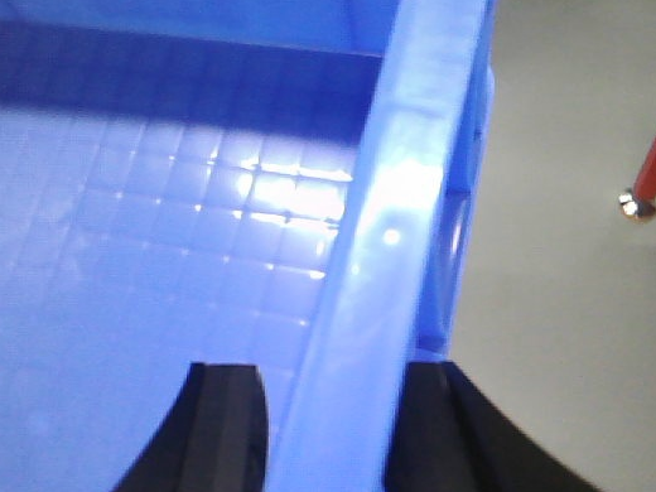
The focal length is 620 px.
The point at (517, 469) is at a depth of 8.0cm.
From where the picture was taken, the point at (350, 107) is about 29.7cm away.
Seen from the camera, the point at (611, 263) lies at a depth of 110.0cm.
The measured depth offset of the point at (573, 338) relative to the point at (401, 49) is 90.6cm.
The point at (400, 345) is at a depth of 12.0cm.
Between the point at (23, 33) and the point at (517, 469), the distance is 37.5cm.
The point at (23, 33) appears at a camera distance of 35.8cm.
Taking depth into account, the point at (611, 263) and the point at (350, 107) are 94.2cm apart.
